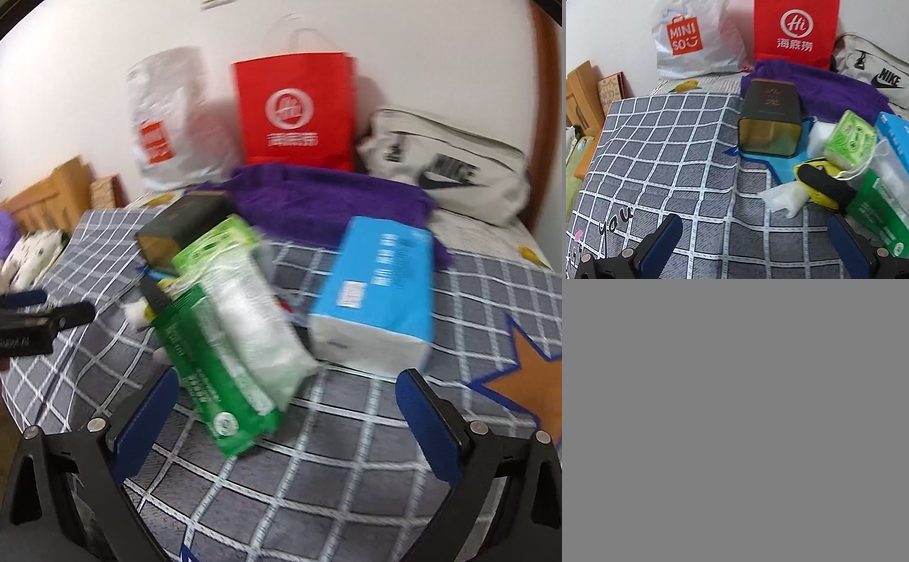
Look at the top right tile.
depth to the dark tin @ 770,122 - 20 centimetres.
the long green tissue pack @ 883,218 z distance from camera - 12 centimetres.
camera range to the grey Nike bag @ 877,68 - 36 centimetres.
distance from camera to the purple towel @ 815,87 - 39 centimetres.
